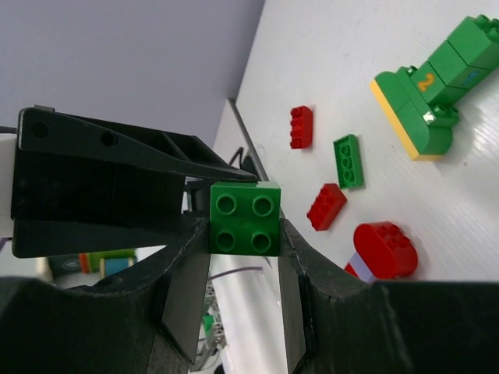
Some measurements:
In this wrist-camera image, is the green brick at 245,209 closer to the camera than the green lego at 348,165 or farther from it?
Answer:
Closer
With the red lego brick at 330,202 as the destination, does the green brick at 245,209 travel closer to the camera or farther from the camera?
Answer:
Farther
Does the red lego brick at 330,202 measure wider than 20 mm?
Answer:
Yes
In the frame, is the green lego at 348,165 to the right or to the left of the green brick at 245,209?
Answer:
Right
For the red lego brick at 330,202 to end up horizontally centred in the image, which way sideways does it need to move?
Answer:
Left
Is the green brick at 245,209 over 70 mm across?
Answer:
No
